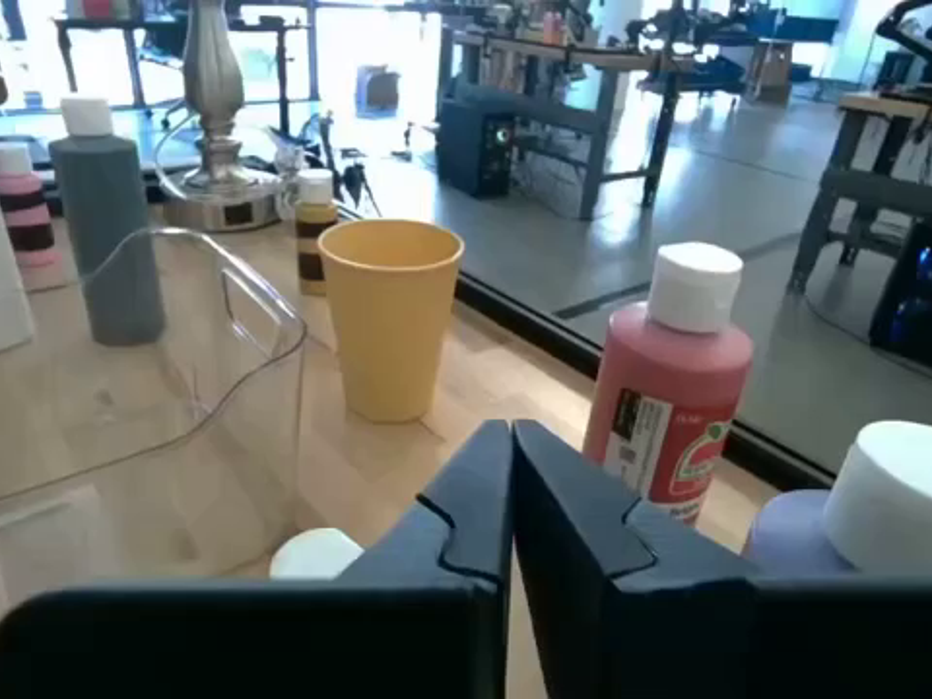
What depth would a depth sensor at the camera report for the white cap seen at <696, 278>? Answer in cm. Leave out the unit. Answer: 19.7
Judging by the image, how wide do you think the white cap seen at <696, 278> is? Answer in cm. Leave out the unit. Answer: 2.6
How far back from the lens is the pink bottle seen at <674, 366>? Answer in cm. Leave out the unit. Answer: 20.3
